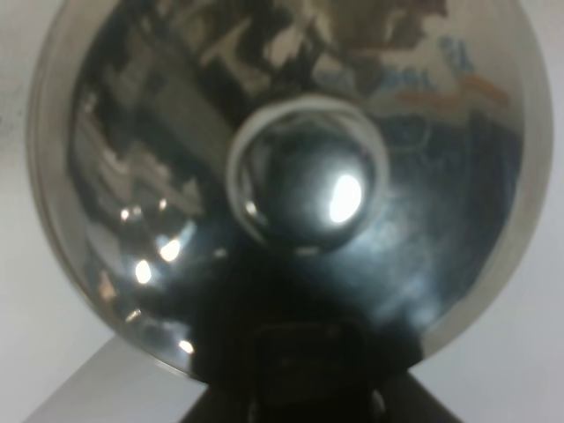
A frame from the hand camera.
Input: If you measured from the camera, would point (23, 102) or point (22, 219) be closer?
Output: point (23, 102)
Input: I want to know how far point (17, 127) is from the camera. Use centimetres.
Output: 20.9
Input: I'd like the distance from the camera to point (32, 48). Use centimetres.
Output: 18.6
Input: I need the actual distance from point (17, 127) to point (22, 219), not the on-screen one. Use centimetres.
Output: 5.9
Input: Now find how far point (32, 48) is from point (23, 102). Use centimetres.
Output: 2.4
